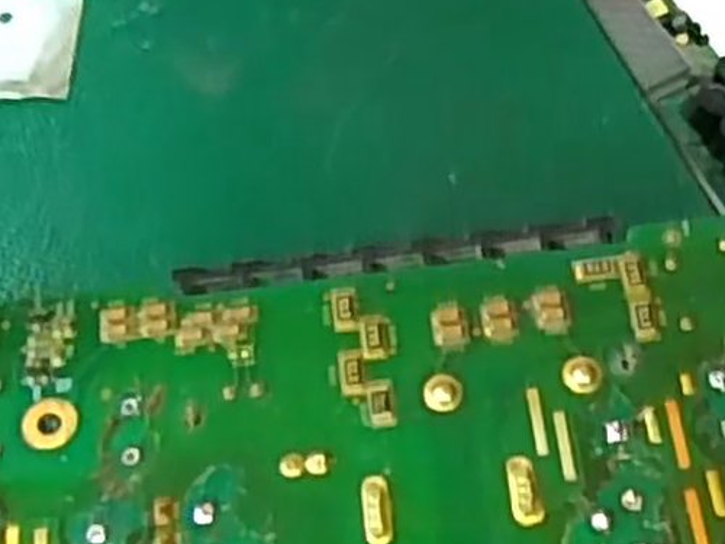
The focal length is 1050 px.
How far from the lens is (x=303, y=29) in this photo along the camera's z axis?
8.90 inches

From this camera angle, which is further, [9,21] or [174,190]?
[9,21]

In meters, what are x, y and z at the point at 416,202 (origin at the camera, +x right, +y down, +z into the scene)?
(0.011, -0.014, 0.210)

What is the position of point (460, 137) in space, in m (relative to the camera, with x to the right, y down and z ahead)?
(0.020, -0.027, 0.213)

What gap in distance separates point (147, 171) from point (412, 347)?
0.09 meters

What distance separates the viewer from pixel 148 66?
22.7 centimetres

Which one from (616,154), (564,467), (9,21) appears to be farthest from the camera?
(9,21)

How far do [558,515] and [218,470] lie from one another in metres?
0.05

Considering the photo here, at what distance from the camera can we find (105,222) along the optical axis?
0.695 feet

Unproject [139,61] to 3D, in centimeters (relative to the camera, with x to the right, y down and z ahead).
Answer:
(-4.6, -4.3, 22.7)

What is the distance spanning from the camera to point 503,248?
0.515 feet

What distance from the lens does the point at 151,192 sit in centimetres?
21.4

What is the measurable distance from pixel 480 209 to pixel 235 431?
82 millimetres

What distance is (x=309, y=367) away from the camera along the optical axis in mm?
149

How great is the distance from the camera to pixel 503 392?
0.14 meters

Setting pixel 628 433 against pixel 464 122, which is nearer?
pixel 628 433

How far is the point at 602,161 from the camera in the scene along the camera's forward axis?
0.20 meters

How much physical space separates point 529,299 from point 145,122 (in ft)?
0.34

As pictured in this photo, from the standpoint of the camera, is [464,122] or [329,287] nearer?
[329,287]

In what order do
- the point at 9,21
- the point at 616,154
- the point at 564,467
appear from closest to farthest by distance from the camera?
the point at 564,467, the point at 616,154, the point at 9,21

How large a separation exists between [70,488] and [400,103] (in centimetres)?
10.8

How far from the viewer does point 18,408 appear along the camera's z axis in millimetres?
149
